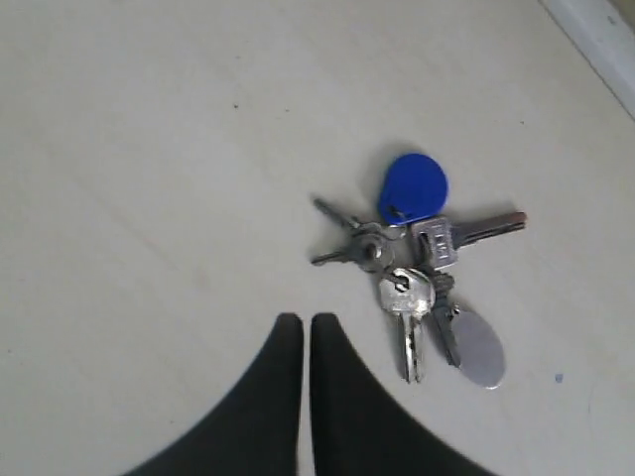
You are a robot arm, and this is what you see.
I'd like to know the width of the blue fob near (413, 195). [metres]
Somewhere near 0.031 metres.
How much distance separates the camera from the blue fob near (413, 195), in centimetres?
23.1 centimetres.
